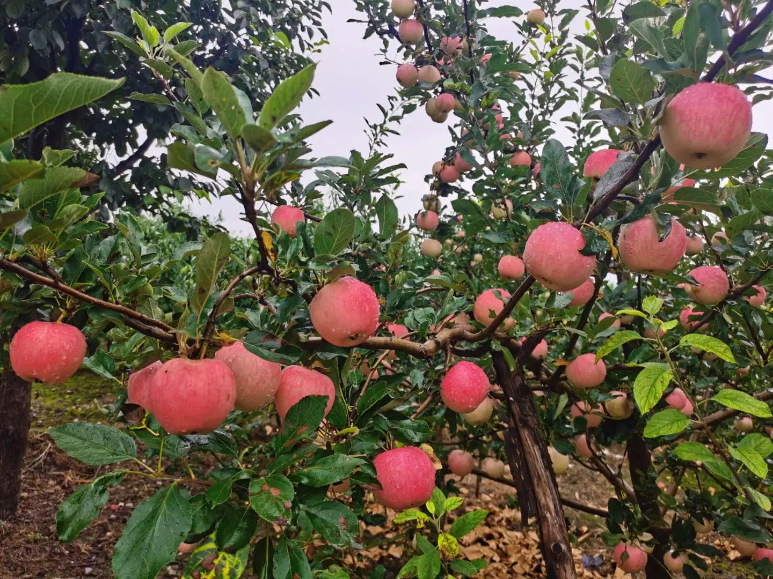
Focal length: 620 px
Of the ripe red apple at <706, 125> and the green leaf at <94, 443>, which sits deeper in the scene? Tell me briefly.
Answer: That's the green leaf.
gripper aperture needed for the ripe red apple at <706, 125>? Answer in millimetres. Tell me briefly.
Answer: 77 mm
How far should the jaws open to grab the green leaf at <94, 443>? Answer in millimetres. Tell me briefly.
Answer: It measures about 38 mm.
